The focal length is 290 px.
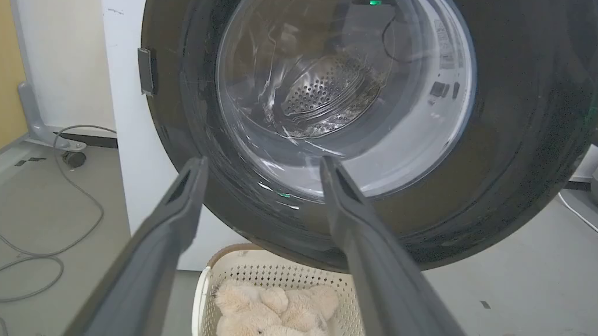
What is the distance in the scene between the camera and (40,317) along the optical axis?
515 millimetres

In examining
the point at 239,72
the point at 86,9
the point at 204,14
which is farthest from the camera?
the point at 86,9

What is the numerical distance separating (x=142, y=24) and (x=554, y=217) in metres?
1.494

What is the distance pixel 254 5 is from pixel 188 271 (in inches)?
22.99

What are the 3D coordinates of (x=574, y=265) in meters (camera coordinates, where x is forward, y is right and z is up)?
(0.945, 0.861, -0.305)

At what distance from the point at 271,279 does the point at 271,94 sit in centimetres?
37.4

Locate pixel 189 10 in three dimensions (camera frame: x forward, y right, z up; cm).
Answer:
(33.7, -14.0, 20.1)

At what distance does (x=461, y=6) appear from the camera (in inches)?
13.88

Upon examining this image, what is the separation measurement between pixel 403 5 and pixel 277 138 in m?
0.280

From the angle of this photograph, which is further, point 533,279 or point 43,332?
point 533,279

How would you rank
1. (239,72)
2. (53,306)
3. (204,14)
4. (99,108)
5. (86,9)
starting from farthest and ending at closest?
(99,108) > (86,9) > (53,306) > (239,72) > (204,14)

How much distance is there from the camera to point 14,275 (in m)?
0.566

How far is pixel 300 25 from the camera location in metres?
0.420

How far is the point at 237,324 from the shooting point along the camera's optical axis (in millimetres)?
451

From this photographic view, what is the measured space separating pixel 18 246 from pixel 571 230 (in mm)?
1747

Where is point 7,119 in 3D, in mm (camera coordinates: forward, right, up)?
(775, -921, 151)

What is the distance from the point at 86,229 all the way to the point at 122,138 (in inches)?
17.27

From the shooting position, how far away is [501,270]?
87.6 centimetres

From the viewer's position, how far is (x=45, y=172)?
2.805 feet

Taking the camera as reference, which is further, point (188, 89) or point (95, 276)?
point (95, 276)

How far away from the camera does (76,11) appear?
77.0cm

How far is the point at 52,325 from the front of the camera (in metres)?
0.507

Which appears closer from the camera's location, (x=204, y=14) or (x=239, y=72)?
(x=204, y=14)
